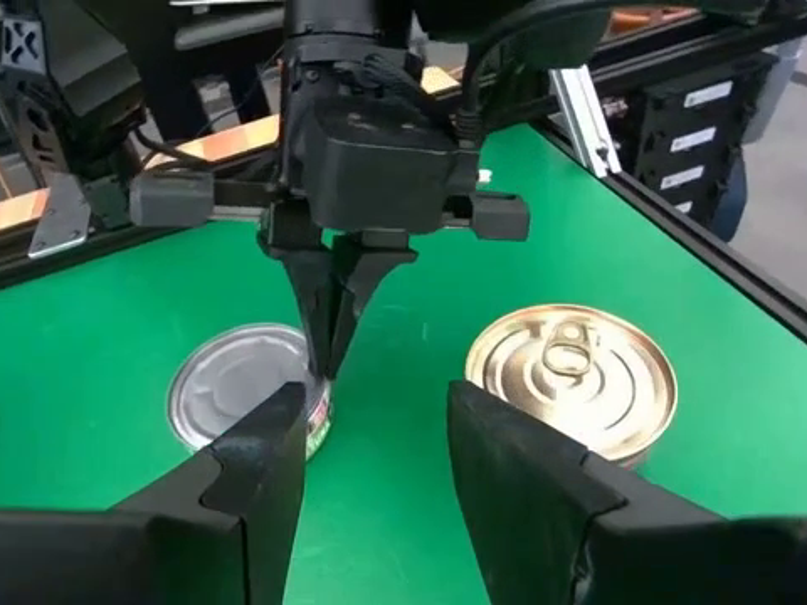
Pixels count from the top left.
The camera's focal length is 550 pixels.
Operator: Is the gold-topped tin at (560, 358) to the gripper's left or to its right?
Robot: right
Operator: How far ahead, along the approach direction, is the gold-topped tin at (560, 358) from the gripper fingers (cm)? Just the number.
Robot: 12.2
